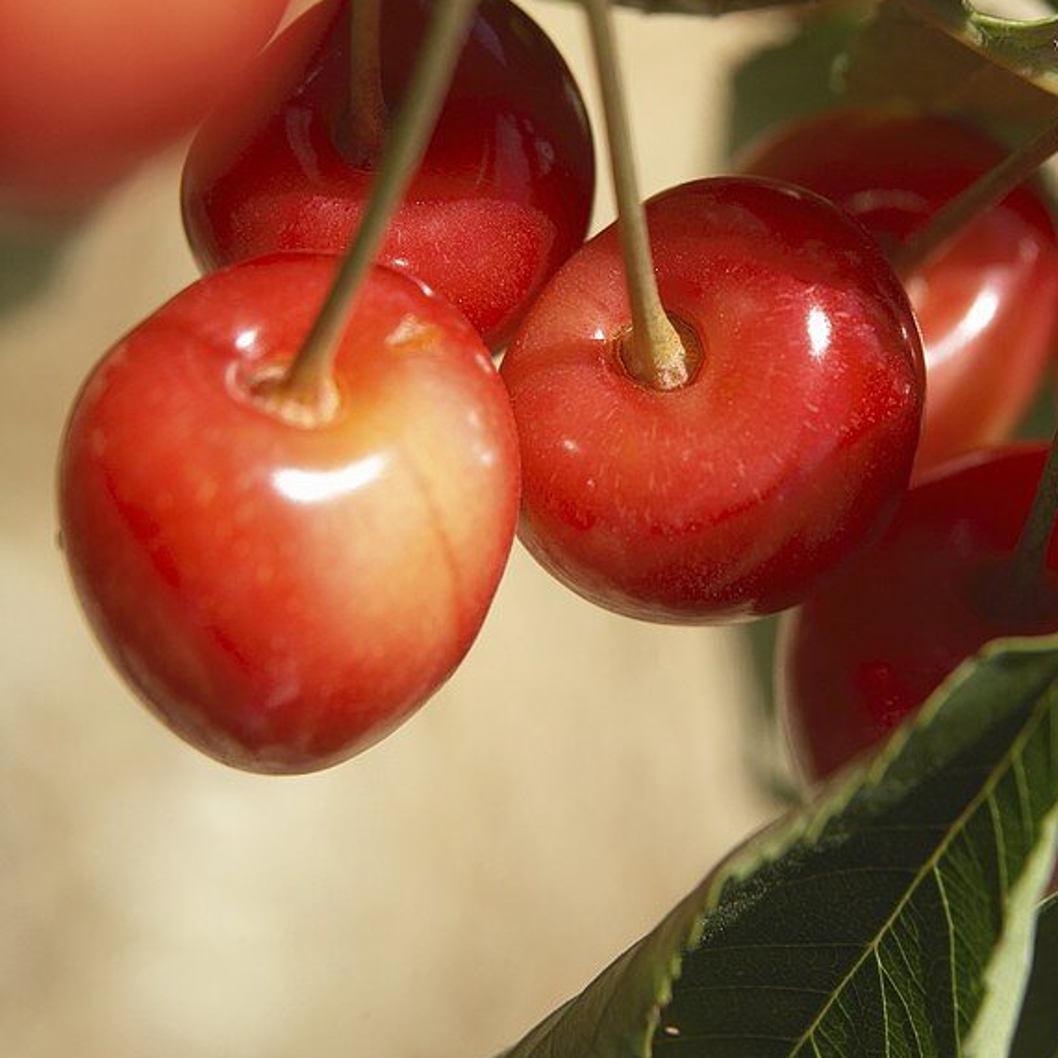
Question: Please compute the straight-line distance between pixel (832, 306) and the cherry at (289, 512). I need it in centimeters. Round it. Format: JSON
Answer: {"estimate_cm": 3}

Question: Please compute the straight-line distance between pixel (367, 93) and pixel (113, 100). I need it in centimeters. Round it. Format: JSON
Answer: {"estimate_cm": 3}

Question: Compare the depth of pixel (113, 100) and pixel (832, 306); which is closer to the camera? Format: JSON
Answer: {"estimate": "pixel (113, 100)"}

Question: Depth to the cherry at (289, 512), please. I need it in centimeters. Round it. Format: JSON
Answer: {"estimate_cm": 14}

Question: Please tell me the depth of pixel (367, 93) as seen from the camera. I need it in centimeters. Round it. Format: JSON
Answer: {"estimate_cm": 16}

